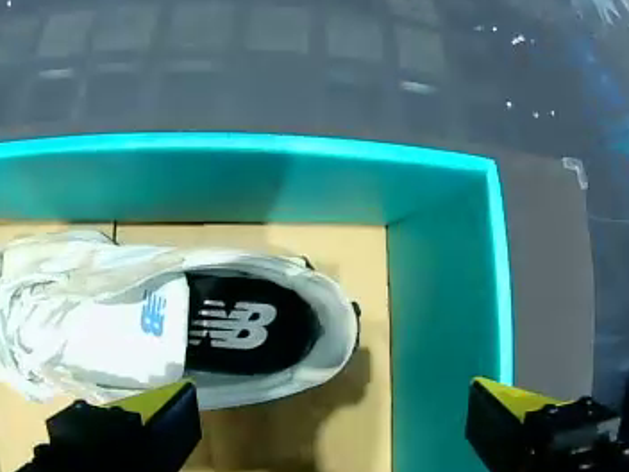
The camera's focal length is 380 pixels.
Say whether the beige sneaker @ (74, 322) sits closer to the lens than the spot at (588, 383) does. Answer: Yes
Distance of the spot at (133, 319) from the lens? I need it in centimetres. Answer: 16.9 cm
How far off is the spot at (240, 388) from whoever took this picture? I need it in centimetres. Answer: 17.5 cm
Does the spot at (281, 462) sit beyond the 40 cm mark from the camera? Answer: No
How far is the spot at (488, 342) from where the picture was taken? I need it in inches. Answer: 6.7 in
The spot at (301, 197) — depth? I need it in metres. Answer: 0.219 m
